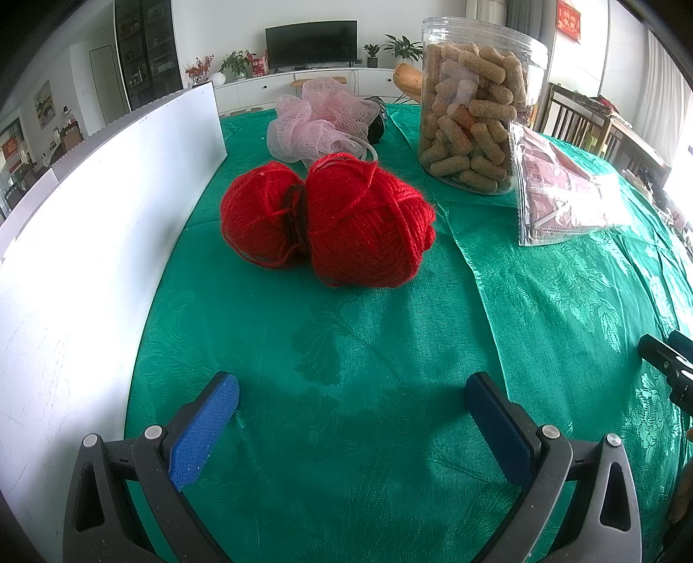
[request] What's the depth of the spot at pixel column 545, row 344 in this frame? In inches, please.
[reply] 4.6 inches
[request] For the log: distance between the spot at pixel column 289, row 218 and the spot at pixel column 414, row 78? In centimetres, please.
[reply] 192.0 centimetres
